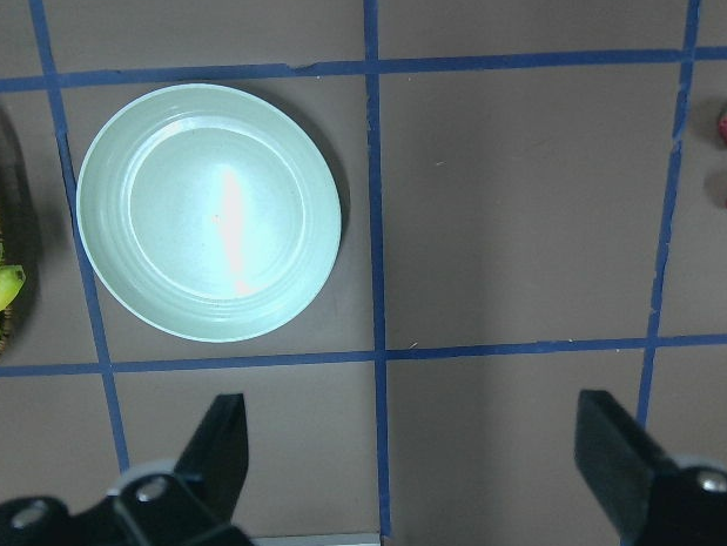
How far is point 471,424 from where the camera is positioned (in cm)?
50.1

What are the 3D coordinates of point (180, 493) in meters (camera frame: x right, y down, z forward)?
(-0.033, 0.040, 0.100)

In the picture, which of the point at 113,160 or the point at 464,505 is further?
the point at 464,505

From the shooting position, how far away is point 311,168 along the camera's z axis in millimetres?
413

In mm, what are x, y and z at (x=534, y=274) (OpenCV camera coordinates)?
(143, 1, 458)

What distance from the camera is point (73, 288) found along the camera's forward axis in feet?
1.492

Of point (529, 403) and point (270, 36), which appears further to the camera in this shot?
point (529, 403)

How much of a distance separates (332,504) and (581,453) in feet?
1.407

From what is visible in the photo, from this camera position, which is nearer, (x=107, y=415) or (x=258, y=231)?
(x=258, y=231)

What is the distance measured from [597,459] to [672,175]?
37.9 centimetres

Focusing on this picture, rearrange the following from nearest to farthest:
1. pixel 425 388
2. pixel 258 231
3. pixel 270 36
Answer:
pixel 270 36 → pixel 258 231 → pixel 425 388

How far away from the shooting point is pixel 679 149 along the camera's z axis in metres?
0.428

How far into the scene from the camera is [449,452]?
509 millimetres

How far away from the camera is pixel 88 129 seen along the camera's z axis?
0.418 metres

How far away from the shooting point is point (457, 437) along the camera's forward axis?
1.655ft

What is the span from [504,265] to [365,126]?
161 mm

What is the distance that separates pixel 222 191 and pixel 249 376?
16.3cm

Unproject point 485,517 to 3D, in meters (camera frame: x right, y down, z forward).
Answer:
(0.118, 0.237, 0.532)

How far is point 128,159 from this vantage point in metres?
0.413

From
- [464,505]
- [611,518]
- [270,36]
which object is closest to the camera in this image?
[611,518]

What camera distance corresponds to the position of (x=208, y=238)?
438mm

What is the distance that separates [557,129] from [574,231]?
0.277 feet

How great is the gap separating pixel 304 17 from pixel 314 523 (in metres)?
0.447
